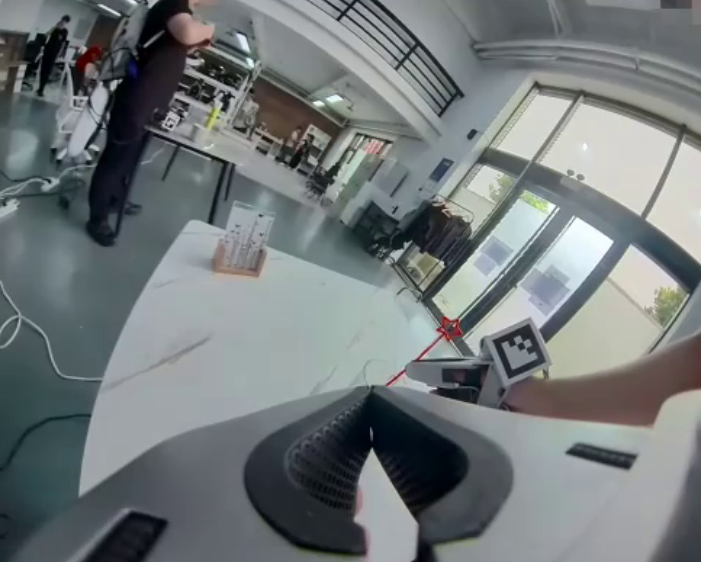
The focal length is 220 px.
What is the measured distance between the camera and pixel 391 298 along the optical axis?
830 mm

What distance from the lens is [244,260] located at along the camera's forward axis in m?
0.452

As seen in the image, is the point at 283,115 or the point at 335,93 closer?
the point at 335,93

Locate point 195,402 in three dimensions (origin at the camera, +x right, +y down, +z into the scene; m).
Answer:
(-0.193, 0.150, 0.223)

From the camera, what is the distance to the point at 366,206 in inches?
163.13

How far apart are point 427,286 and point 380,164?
8.823 ft

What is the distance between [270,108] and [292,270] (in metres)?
6.505

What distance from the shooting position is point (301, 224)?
311.1 cm

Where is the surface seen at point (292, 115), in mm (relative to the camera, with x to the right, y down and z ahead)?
(-1630, -4482, 5078)

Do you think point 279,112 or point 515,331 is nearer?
point 515,331

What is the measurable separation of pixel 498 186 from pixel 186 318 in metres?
3.896

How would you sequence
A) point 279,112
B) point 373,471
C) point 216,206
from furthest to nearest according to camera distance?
point 279,112, point 216,206, point 373,471

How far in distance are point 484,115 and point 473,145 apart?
2.348 ft

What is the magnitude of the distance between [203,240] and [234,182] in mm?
3068

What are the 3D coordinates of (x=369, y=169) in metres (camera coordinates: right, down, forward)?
(0.383, -2.395, 4.383)

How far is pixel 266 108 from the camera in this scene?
15.640 feet

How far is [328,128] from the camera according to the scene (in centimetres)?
539.4

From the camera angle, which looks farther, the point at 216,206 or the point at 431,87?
the point at 431,87

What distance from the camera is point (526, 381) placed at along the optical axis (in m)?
0.210

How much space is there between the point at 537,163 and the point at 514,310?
7.096 feet

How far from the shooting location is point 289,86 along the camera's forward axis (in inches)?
179.22

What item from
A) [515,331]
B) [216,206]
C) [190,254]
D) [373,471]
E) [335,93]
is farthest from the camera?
[335,93]

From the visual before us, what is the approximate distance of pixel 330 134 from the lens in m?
5.492
